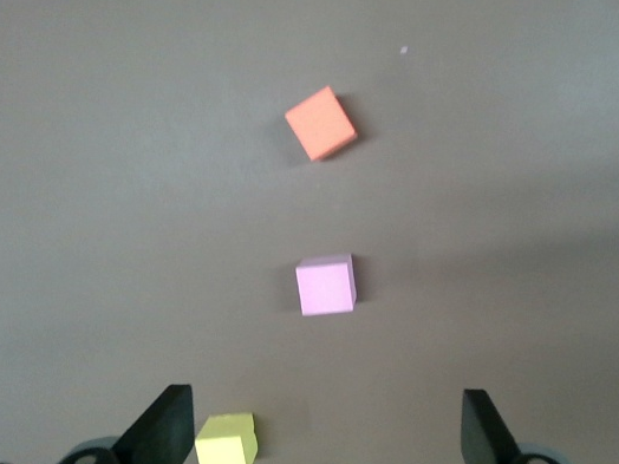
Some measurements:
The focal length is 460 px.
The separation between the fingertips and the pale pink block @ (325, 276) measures 39.0 cm.
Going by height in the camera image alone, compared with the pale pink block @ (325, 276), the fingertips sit lower.
